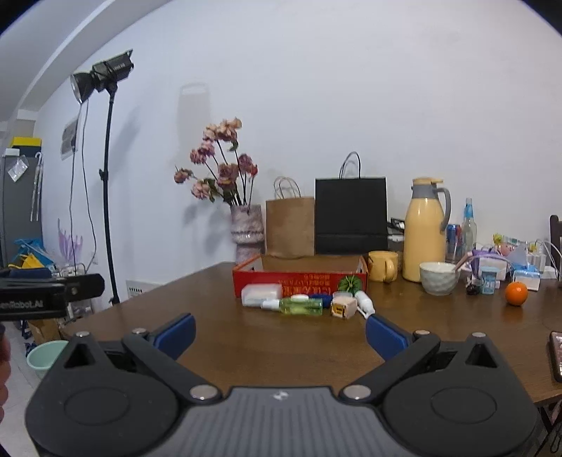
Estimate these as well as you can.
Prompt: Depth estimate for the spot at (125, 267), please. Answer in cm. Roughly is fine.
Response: 141

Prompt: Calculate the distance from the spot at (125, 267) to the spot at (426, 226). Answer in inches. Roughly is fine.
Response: 62

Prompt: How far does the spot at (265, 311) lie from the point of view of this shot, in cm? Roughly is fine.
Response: 55

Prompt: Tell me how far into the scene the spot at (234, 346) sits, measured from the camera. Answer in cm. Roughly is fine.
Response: 40

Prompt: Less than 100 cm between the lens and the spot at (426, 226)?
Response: yes

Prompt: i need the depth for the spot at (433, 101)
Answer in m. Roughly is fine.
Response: 0.78

